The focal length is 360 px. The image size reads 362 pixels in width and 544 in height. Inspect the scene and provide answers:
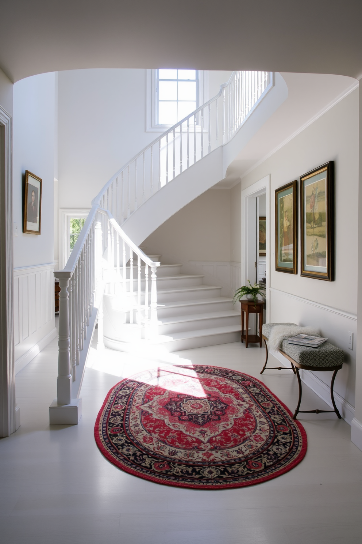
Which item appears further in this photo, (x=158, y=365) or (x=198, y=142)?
(x=198, y=142)

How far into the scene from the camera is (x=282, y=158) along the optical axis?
13.5ft

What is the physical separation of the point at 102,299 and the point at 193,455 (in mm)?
2892

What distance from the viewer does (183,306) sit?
5.22 m

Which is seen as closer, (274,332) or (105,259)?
(274,332)

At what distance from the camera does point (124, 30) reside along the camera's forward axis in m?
1.90

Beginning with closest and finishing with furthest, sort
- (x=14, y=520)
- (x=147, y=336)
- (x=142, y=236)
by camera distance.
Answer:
(x=14, y=520)
(x=147, y=336)
(x=142, y=236)

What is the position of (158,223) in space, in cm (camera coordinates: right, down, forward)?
(-34, -73, 543)

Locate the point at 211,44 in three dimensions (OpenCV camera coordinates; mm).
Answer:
(173, -1309, 2043)

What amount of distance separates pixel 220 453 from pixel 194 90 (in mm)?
6949

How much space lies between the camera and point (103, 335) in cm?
502

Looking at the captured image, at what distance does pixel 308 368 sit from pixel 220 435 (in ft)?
2.72

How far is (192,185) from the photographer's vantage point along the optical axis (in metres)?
5.45

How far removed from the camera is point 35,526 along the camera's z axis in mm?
1688

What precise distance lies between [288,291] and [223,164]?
2427 mm

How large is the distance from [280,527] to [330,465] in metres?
0.66

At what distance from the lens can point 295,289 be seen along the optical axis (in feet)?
12.6

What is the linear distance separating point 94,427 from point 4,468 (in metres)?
0.66

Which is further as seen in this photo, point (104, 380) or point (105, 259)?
point (105, 259)

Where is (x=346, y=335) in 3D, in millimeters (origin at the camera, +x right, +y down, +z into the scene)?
(1310, 499, 2816)

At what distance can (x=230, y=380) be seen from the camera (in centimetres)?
360

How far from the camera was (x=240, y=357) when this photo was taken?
4.43 m

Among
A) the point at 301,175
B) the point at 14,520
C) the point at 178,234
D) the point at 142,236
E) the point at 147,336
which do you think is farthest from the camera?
the point at 178,234
